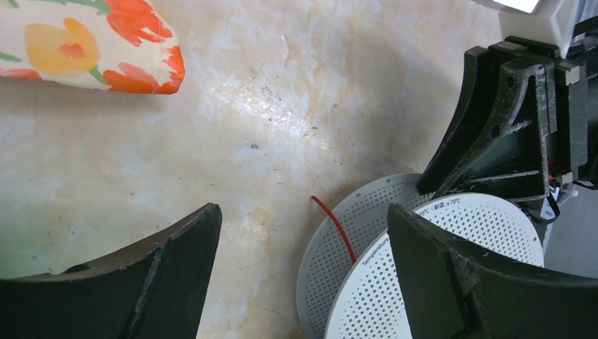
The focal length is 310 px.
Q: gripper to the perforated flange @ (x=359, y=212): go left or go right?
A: right
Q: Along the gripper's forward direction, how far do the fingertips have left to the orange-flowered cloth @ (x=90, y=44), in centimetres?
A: about 6.2 centimetres
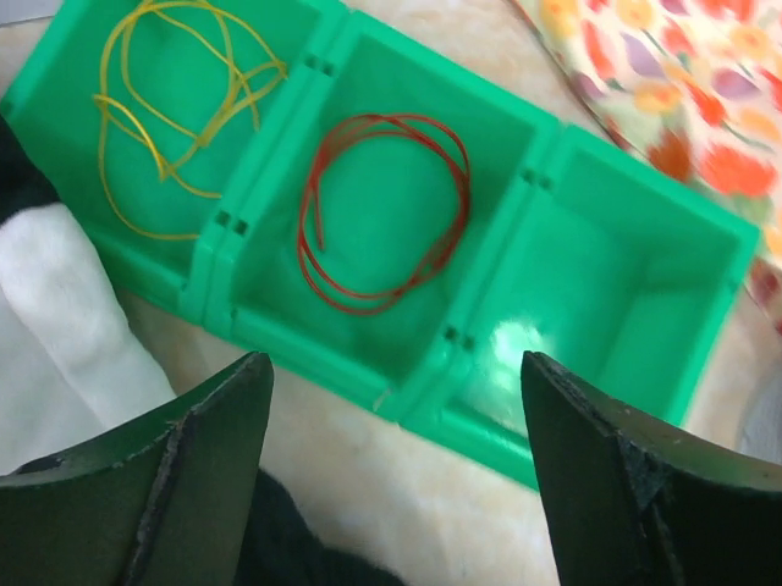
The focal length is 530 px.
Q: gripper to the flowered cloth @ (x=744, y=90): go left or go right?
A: right
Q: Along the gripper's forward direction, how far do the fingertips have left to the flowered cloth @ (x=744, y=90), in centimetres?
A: about 23.1 centimetres
